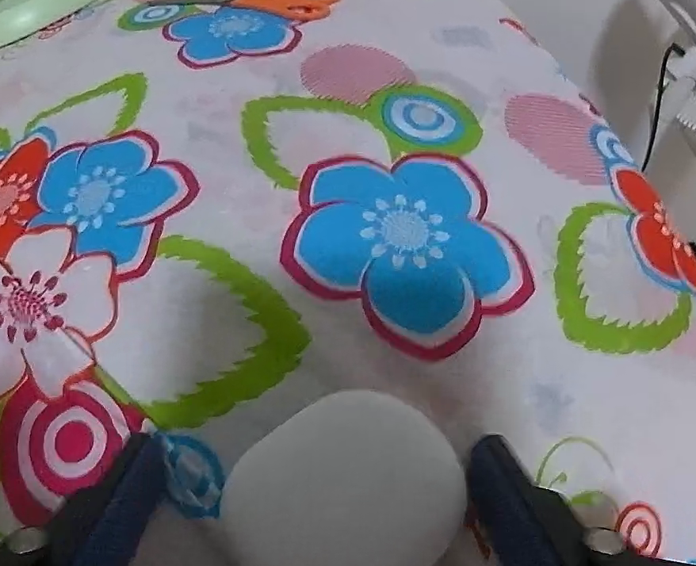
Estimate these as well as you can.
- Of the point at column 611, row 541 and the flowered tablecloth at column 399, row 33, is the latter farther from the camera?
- Yes.
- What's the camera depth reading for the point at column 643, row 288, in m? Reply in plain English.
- Around 0.154 meters.
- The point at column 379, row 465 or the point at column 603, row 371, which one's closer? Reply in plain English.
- The point at column 379, row 465.
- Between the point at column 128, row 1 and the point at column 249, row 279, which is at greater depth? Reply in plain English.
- My answer is the point at column 128, row 1.
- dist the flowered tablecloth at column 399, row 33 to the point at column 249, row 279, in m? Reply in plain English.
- They're about 0.177 meters apart.
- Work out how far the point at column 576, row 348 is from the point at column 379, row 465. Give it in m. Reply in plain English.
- Around 0.077 meters, point to point.
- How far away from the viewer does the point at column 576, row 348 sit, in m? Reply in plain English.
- Close to 0.139 meters.
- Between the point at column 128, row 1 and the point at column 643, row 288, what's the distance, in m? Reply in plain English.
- Roughly 0.346 meters in a straight line.
